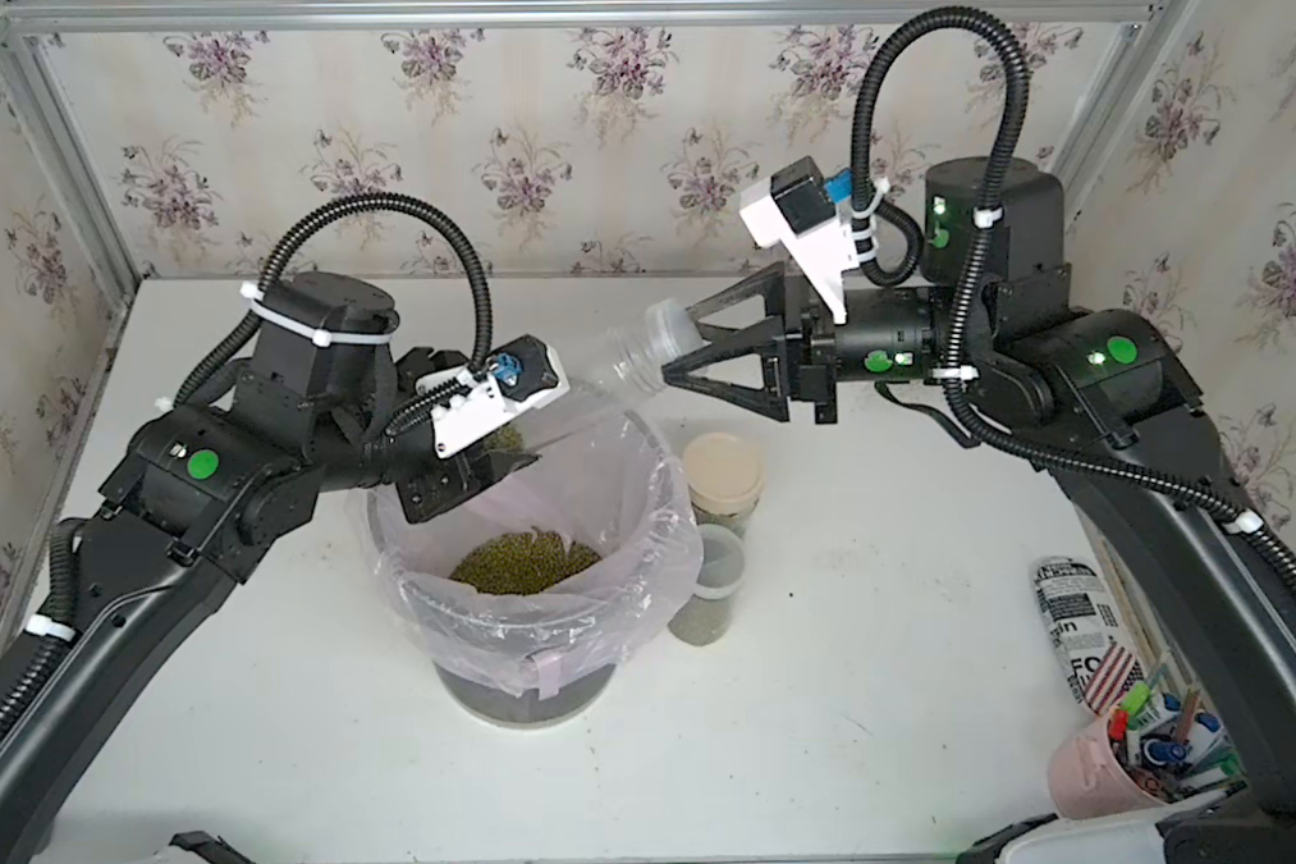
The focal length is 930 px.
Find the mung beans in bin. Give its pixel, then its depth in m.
(518, 563), 0.933 m
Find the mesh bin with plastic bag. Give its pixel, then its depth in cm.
(527, 593), 66.1 cm
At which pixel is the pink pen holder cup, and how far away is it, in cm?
(1088, 776), 76.3 cm
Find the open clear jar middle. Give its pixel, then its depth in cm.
(703, 621), 90.3 cm
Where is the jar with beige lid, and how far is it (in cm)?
(726, 485), 85.6 cm
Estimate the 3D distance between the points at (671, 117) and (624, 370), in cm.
60.7
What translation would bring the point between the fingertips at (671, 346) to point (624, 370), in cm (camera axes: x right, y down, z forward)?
-3.1, 1.6, -1.5
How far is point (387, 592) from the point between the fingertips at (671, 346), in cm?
26.9
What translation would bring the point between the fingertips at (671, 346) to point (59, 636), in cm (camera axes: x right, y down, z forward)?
-29.7, 13.3, -19.2
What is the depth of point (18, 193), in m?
1.052
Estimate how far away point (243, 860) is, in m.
0.680
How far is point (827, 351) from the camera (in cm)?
52.9
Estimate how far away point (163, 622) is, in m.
0.507
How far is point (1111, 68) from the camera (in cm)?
103.9
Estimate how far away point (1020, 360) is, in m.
0.482
